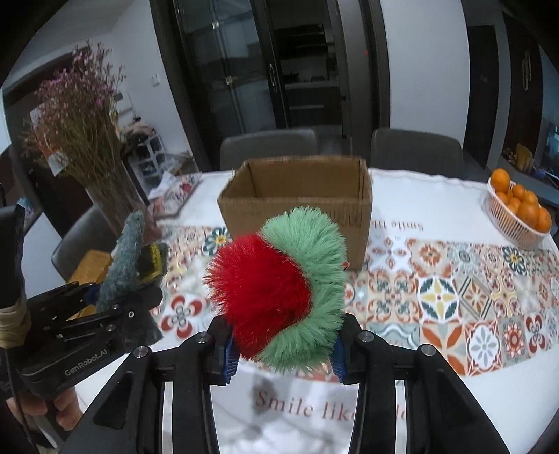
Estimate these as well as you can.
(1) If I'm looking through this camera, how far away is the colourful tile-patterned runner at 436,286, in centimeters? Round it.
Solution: about 31 centimeters
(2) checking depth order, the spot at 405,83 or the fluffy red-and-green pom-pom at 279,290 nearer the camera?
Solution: the fluffy red-and-green pom-pom at 279,290
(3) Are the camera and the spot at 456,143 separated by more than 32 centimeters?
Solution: yes
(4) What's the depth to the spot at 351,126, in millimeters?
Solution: about 1423 millimeters
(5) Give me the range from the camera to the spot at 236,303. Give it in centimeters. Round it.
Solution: about 9 centimeters
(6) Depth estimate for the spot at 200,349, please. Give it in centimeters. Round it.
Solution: about 7 centimeters
